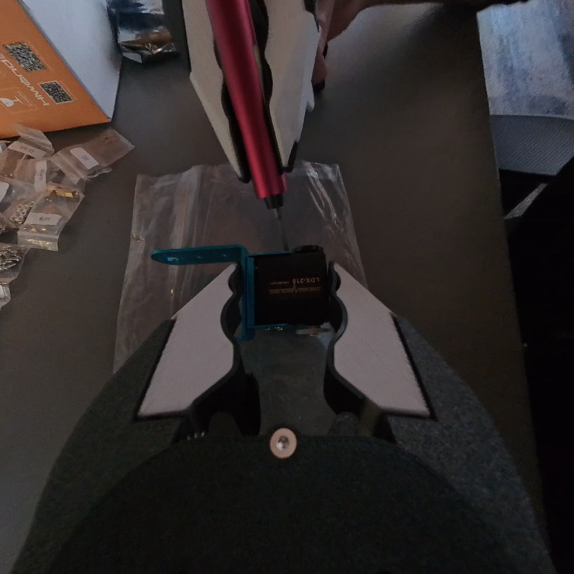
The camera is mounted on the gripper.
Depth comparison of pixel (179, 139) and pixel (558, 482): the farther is pixel (179, 139).
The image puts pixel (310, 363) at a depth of 15.3 centimeters.
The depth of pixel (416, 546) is 3.9 centimeters.
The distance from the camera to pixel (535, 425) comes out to 15.1 centimeters.
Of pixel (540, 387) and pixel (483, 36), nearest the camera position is pixel (540, 387).
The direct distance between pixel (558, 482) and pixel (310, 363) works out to 15.5 centimeters.
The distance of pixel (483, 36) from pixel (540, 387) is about 216.0 centimeters.
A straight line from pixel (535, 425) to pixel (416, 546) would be 18.0 centimeters long.
